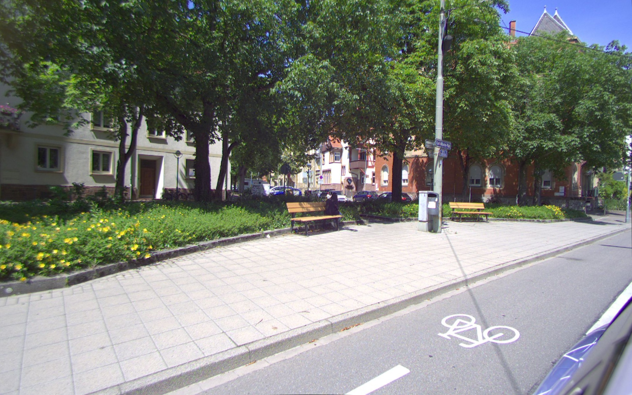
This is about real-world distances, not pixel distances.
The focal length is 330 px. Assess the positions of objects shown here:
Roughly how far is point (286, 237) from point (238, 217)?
4.22 feet

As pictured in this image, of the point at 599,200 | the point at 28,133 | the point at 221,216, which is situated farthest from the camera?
the point at 599,200

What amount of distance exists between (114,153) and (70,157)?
269cm

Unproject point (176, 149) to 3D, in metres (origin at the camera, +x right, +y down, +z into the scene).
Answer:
(-11.14, -3.54, 27.02)

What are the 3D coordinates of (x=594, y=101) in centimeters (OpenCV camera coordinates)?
(1470, -462, 1698)

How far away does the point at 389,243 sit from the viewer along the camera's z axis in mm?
8238

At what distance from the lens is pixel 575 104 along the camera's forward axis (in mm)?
19383

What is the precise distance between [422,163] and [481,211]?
2200cm

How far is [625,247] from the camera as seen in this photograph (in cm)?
978

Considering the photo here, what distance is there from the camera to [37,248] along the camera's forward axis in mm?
4186

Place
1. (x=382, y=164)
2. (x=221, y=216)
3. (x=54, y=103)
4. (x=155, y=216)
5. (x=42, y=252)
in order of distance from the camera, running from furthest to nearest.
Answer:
1. (x=382, y=164)
2. (x=54, y=103)
3. (x=221, y=216)
4. (x=155, y=216)
5. (x=42, y=252)

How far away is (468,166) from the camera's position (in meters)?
32.6

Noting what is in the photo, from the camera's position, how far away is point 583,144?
18.0 m

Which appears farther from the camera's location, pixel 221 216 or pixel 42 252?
pixel 221 216

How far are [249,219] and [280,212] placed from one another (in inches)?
69.8

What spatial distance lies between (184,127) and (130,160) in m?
15.4

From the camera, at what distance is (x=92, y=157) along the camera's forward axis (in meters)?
26.9

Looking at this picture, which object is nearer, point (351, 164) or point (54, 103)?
point (54, 103)

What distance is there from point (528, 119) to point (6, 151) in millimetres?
30661

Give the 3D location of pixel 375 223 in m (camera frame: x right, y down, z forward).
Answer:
(2.36, 1.06, 12.16)

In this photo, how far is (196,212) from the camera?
845cm

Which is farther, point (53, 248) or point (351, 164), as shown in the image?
point (351, 164)

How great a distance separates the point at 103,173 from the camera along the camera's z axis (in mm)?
23287
